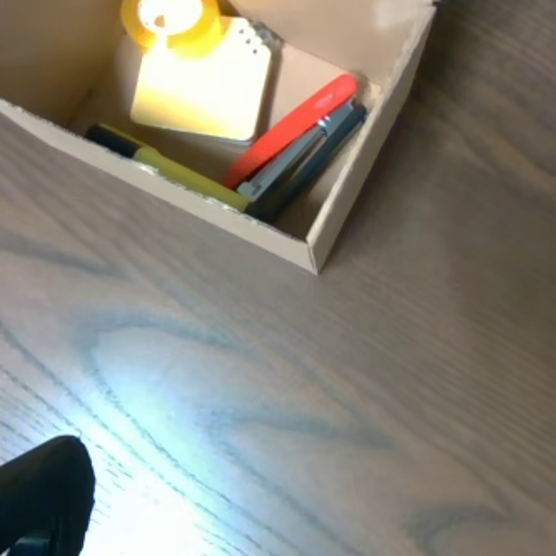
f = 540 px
Could you work out how far sideways the hand needs to shift to line up with the yellow tape roll at <172, 20>? A rough figure will do. Answer in a sentence. It comes to 11 cm to the left.
I'm aiming for the box at <39, 54>: left or right from here? Tell me briefly. My answer: left.
How far should I advance the hand so its fingertips are level with the box at <39, 54>? A rough figure will do. Tell me briefly. The box at <39, 54>: 24 cm.
My hand camera: how far up or down to the box at <39, 54> from my aim? A rough figure will do. Tell me briefly. About 6 cm up.
What's the distance from my viewpoint to the yellow tape roll at <172, 20>? A rough figure will do. Answer in a sentence. That's 33 cm.
